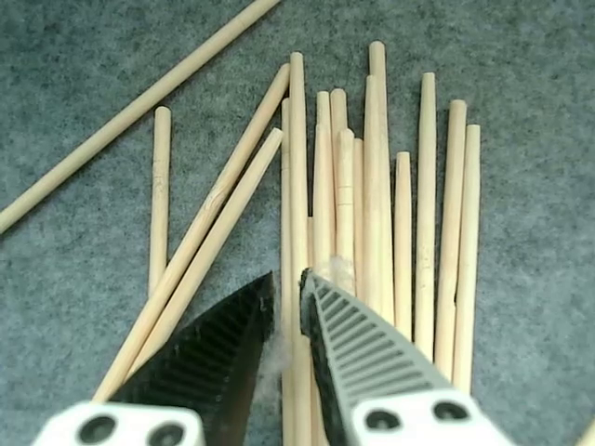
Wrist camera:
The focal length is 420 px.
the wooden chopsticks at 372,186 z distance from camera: 13 cm
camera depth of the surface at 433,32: 14 cm
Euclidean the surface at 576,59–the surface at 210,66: 12 cm
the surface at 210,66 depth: 15 cm
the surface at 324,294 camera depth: 11 cm
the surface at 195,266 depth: 13 cm
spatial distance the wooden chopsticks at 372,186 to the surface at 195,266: 6 cm
